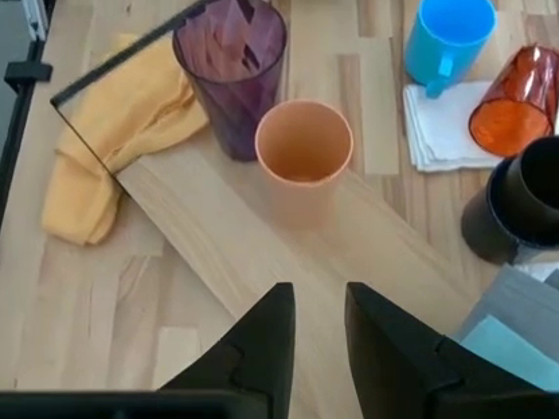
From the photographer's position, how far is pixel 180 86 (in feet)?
1.730

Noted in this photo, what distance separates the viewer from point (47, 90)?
0.574m

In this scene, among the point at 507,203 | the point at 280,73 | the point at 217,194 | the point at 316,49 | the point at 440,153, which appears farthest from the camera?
the point at 316,49

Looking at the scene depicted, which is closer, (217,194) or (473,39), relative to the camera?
(217,194)

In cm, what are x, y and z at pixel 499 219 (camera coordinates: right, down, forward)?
(21.6, 1.0, 42.3)

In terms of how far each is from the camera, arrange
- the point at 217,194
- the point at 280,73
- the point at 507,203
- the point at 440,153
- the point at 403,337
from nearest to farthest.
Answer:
the point at 403,337
the point at 280,73
the point at 507,203
the point at 217,194
the point at 440,153

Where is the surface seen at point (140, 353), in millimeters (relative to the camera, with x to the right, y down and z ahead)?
(-147, 153, 457)

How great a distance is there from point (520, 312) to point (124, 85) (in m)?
0.492

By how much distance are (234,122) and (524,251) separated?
1.014 feet

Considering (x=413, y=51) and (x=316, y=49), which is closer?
(x=413, y=51)

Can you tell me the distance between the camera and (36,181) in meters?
0.527

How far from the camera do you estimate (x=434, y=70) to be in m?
0.526

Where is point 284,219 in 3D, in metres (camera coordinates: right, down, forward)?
(0.005, 0.011, 0.458)

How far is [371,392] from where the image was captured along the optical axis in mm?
87

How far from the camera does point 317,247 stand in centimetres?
45.4

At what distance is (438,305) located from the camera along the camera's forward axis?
43.3 cm

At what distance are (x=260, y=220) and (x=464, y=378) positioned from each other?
1.332 ft

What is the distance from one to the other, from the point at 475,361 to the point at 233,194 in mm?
418

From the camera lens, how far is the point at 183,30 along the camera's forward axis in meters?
0.359

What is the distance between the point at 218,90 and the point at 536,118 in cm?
35.1

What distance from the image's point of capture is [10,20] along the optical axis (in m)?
1.663

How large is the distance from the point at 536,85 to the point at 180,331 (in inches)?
18.47

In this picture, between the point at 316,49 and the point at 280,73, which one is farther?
the point at 316,49
